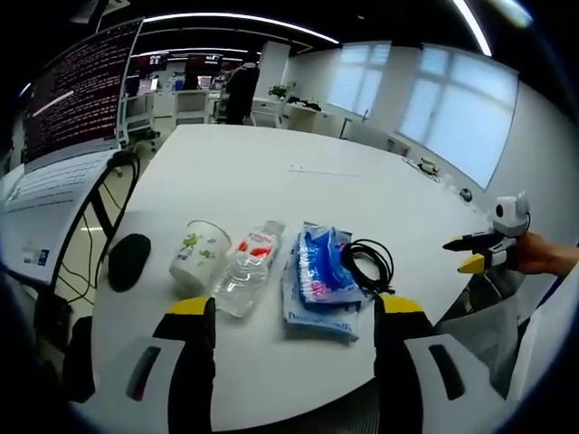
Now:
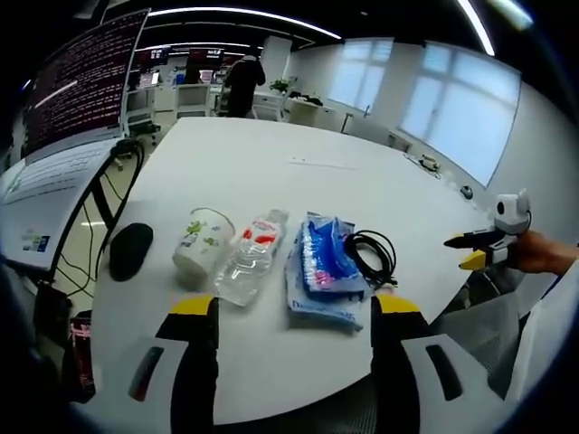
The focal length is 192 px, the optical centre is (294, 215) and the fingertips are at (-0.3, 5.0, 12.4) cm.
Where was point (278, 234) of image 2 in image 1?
[273, 246]
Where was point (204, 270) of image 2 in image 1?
[201, 282]
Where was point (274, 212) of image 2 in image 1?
[270, 223]
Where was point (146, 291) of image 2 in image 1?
[144, 301]
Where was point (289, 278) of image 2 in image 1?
[286, 290]
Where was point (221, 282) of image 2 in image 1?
[217, 294]
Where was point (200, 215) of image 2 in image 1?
[196, 228]
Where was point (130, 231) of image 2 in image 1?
[128, 243]
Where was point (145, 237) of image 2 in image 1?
[142, 249]
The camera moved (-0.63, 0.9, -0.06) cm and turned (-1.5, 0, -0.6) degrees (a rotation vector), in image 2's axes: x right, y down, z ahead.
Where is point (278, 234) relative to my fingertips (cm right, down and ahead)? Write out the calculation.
In image 1: (273, 246)
Lens distortion: small
Without the rotation = (273, 246) rotated by (1.5, 0, 0.6) degrees = (273, 241)
Parallax in y = 241 - 234 = 7 px, too small to triangulate
Estimated depth ~ 26.1 cm
Right of the camera ~ -2.3 cm
Down from the camera ~ 2.7 cm
Offset = (right, down, depth) - fingertips = (-2.3, 2.7, 26.1) - (-0.3, 5.0, 12.4) = (-2.0, -2.3, 13.7) cm
Would the fingertips close on that exact spot? no
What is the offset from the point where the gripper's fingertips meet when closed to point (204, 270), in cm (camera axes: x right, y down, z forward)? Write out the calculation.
In image 1: (201, 282)
Lens distortion: too large to triangulate
Estimated depth ~ 20.2 cm
Right of the camera ~ -10.7 cm
Down from the camera ~ 6.6 cm
Offset = (right, down, depth) - fingertips = (-10.7, 6.6, 20.2) - (-0.3, 5.0, 12.4) = (-10.4, 1.6, 7.8) cm
Would the fingertips close on that exact spot? no
